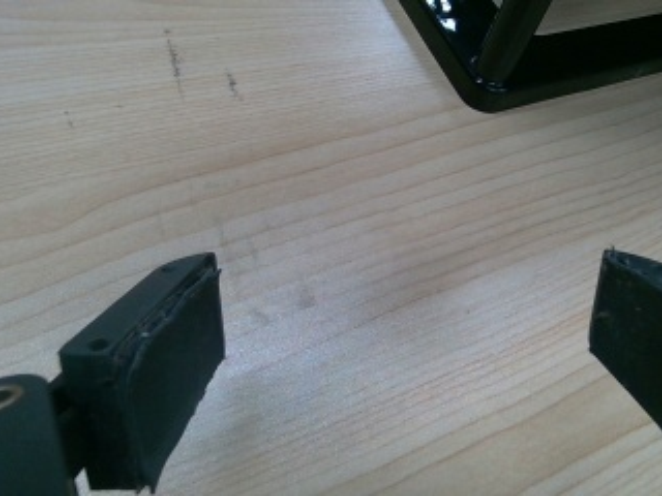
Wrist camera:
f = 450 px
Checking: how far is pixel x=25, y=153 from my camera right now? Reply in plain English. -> Maybe 17.0cm.
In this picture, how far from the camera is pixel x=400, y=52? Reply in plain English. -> I'd estimate 20.9cm.
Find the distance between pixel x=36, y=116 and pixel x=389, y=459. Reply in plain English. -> approx 17.8cm
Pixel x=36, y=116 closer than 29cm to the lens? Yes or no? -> Yes.
